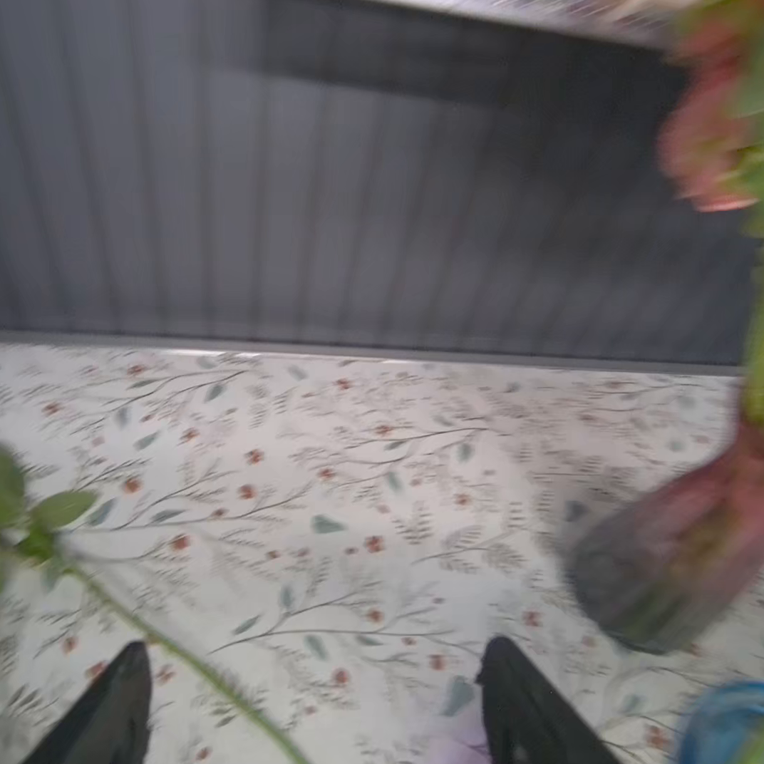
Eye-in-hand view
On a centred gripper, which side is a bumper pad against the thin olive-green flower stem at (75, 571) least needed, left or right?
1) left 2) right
2
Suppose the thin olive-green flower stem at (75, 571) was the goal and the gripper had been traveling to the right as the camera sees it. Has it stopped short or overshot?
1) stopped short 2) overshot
2
